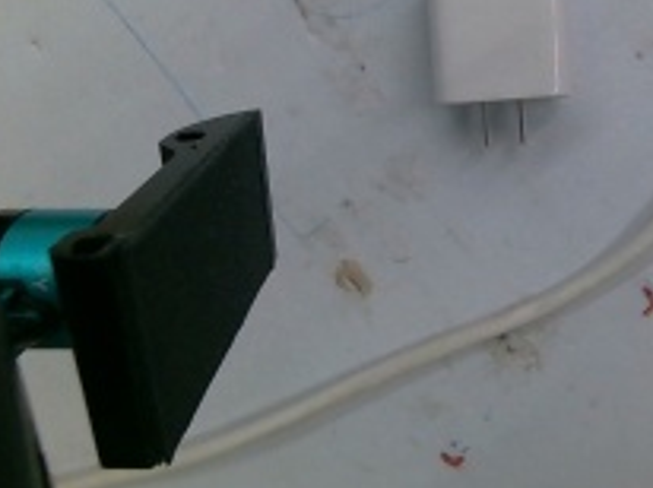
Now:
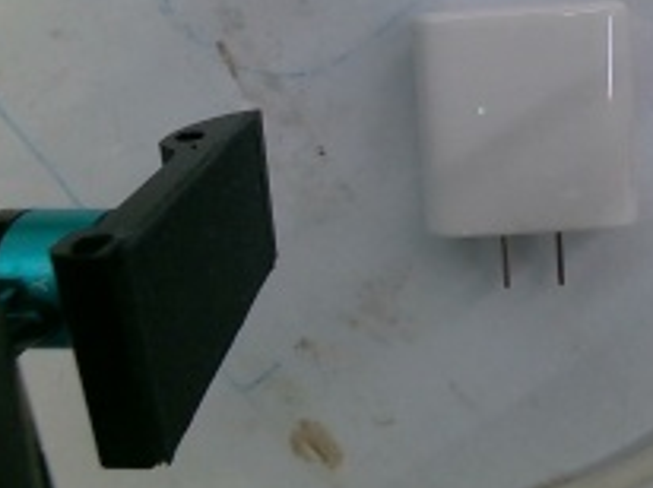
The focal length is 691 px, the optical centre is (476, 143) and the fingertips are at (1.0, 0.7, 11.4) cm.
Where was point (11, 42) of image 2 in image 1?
out of view
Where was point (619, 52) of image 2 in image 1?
out of view
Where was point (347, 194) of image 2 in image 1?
[378, 96]
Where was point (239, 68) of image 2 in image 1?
[308, 12]
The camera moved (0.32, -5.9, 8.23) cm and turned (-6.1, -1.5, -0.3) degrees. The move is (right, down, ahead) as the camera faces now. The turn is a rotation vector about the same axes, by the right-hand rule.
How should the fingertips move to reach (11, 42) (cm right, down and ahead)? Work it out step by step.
In image 1: out of view, so can't triangulate
Estimated depth ≈ 17.7 cm
Right of the camera ≈ -12.1 cm
Down from the camera ≈ -2.6 cm
Offset = (right, down, depth) - fingertips = (-12.1, -2.6, 17.7) - (1.0, 0.7, 11.4) = (-13.1, -3.3, 6.3) cm
If I closed now, would that point be between the fingertips? no
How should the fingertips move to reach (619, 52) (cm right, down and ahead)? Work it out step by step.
In image 1: out of view, so can't triangulate
Estimated depth ≈ 15.6 cm
Right of the camera = (x - centre x) * depth / focal length = (619 - 476) * 15.6 / 691 = 3.2 cm
Down from the camera = (y - centre y) * depth / focal length = (52 - 143) * 15.6 / 691 = -2.1 cm
Offset = (right, down, depth) - fingertips = (3.2, -2.1, 15.6) - (1.0, 0.7, 11.4) = (2.2, -2.8, 4.2) cm
If I closed now, would that point be between the fingertips? no
